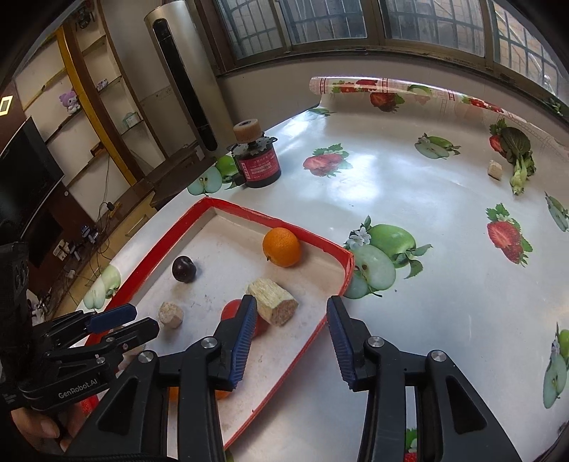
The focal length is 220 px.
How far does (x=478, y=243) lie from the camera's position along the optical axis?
0.540 ft

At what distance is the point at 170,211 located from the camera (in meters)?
0.288

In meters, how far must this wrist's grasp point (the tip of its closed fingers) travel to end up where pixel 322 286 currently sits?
0.059

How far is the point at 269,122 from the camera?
160.5 centimetres

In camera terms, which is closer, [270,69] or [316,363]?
[316,363]

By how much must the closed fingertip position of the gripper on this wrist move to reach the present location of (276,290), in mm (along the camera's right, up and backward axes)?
(-11, 2, -34)

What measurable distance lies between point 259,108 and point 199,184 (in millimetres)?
1594

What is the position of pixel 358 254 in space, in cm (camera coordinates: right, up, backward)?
(6.3, -0.9, -19.6)

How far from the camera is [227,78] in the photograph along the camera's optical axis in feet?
4.617

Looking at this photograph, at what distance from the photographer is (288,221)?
0.800 ft

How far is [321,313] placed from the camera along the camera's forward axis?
0.551 ft

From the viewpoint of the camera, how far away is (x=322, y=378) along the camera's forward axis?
0.451ft

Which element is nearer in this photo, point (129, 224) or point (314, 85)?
point (314, 85)

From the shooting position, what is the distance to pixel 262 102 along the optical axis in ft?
4.793

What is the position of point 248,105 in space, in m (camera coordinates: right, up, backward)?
(-0.349, 1.176, -1.551)

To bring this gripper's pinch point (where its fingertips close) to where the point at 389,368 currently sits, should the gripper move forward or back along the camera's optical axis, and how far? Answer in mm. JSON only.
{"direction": "back", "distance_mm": 68}

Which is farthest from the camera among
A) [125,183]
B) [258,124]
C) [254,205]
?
[125,183]

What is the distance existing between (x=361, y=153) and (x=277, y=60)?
54.21 inches

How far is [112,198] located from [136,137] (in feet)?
1.915

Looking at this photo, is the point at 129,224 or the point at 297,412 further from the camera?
the point at 129,224

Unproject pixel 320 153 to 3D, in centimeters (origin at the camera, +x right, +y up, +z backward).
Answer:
(4.7, 14.3, -31.9)

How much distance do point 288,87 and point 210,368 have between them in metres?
1.624

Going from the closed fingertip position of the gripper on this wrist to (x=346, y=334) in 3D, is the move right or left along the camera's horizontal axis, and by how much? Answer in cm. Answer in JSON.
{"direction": "right", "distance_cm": 2.2}

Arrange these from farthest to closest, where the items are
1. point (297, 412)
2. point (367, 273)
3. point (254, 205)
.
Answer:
point (254, 205)
point (367, 273)
point (297, 412)

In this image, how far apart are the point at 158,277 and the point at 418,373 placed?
0.893 feet

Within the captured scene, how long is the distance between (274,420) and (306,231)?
155 millimetres

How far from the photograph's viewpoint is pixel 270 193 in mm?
283
